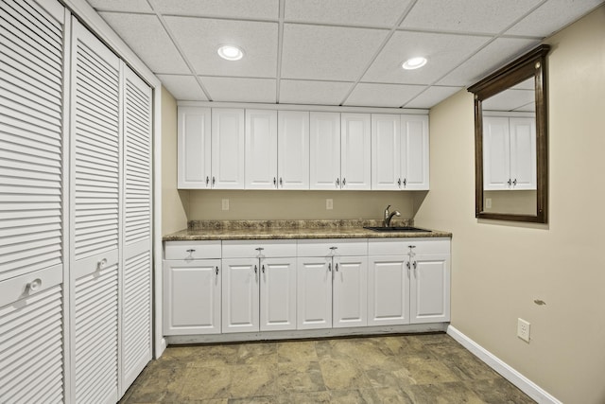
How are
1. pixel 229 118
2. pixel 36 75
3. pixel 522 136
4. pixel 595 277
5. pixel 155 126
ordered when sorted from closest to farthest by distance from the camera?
pixel 36 75
pixel 595 277
pixel 522 136
pixel 155 126
pixel 229 118

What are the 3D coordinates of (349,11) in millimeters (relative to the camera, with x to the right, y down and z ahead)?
(239, -970, 1418)

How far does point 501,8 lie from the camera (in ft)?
4.55

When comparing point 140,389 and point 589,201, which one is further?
point 140,389

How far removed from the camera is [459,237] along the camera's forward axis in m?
2.48

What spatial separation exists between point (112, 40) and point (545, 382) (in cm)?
324

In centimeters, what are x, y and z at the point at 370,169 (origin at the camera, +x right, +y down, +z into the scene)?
(71, -34, 294)

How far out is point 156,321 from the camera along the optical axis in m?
2.23

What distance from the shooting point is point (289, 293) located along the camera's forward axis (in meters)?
2.47

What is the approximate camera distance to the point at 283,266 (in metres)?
2.47

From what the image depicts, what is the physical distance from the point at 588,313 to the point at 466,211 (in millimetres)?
1060

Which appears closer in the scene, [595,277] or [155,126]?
[595,277]

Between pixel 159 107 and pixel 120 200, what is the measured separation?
2.96 ft

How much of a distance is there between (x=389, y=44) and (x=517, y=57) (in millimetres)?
898

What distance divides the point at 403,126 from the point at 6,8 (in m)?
2.90

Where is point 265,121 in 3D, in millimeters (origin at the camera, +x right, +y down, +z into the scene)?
(-375, -808, 2793)

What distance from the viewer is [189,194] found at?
301 centimetres

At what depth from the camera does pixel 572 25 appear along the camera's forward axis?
4.99ft

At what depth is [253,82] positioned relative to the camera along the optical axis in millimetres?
2256

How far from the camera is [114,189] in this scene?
5.51 ft

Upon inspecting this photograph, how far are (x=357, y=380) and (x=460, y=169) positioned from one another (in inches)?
74.9

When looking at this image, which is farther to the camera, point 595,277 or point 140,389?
point 140,389

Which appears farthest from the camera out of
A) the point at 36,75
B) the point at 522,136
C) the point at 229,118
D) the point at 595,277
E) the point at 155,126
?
the point at 229,118
